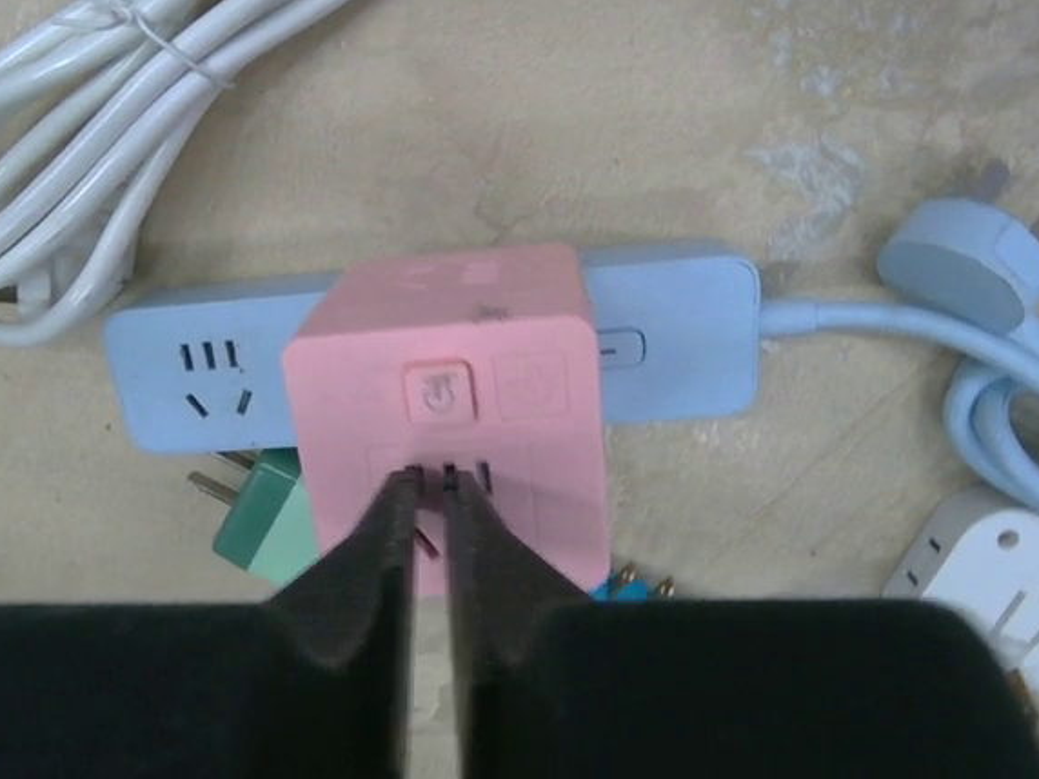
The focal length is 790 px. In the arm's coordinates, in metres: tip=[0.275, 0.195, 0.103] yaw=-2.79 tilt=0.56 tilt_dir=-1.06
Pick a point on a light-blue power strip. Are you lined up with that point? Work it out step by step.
Light-blue power strip: at (195, 342)
Spot straight below the gripper: (465, 365)
Offset right in the picture ≈ -0.071 m
Offset up in the picture ≈ 0.012 m
Picture right, in the arm's axes = (cos(yaw), sin(yaw)) = (cos(-2.79), sin(-2.79)) = (-0.939, -0.344)
Picture up, in the arm's axes = (-sin(yaw), cos(yaw)) = (0.344, -0.939)
Move = offset right · picture right + offset up · picture up = -0.071 · (-0.939, -0.344) + 0.012 · (0.344, -0.939) = (0.071, 0.013) m
Target = tip + move = (0.275, 0.195) + (0.071, 0.013) = (0.346, 0.208) m
Length of the move = √(0.071² + 0.013²) = 0.072 m
Lined up (within 0.02 m)? 0.072 ≥ 0.02, so no
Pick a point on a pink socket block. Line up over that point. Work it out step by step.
Pink socket block: at (442, 354)
Spot straight below the gripper: (465, 365)
Offset right in the picture ≈ 0.001 m
Offset up in the picture ≈ 0.027 m
Picture right, in the arm's axes = (cos(yaw), sin(yaw)) = (cos(-2.79), sin(-2.79)) = (-0.939, -0.344)
Picture up, in the arm's axes = (-sin(yaw), cos(yaw)) = (0.344, -0.939)
Move = offset right · picture right + offset up · picture up = 0.001 · (-0.939, -0.344) + 0.027 · (0.344, -0.939) = (0.008, -0.026) m
Target = tip + move = (0.275, 0.195) + (0.008, -0.026) = (0.283, 0.169) m
Length of the move = √(0.008² + (-0.026)²) = 0.027 m
Lined up before moving (within 0.02 m)? 0.027 ≥ 0.02, so no
